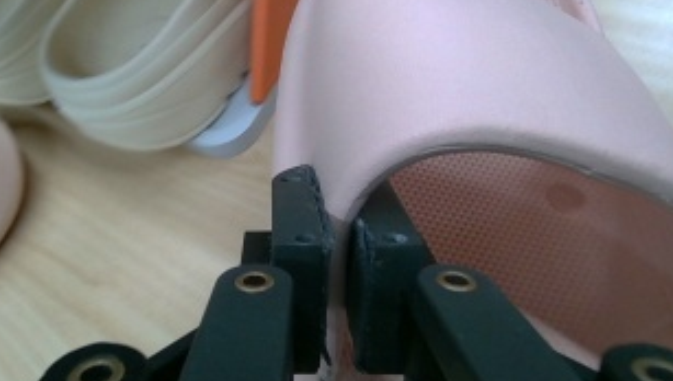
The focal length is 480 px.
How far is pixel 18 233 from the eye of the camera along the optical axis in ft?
0.81

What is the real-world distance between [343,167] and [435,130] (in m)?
0.02

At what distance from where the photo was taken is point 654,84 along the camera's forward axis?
0.23 meters

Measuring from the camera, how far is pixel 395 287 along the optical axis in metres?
0.08

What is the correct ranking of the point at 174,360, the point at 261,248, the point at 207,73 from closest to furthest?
the point at 174,360
the point at 261,248
the point at 207,73

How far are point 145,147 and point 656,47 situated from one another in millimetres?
245

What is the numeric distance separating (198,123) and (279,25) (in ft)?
0.20

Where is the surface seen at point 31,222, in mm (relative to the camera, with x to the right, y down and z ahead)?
(-169, 18, 248)

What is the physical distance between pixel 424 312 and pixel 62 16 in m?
0.24

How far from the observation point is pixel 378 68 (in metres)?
0.10

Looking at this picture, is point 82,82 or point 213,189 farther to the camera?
point 213,189

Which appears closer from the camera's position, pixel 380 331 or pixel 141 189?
pixel 380 331

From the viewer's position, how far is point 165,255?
0.741 feet

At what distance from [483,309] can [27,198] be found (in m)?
0.27

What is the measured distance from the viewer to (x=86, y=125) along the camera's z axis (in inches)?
8.41

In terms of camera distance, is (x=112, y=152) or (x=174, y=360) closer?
(x=174, y=360)

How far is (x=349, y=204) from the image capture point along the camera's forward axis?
0.288 feet

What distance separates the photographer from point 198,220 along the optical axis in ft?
0.76

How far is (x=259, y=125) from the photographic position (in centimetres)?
24.4

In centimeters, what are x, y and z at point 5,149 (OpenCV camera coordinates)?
(-17.8, -2.2, 23.8)

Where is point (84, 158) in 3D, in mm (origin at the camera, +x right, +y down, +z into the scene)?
(-146, -18, 262)

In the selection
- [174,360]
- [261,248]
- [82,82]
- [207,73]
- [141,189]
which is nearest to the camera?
[174,360]

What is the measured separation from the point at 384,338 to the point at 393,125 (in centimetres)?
3.7
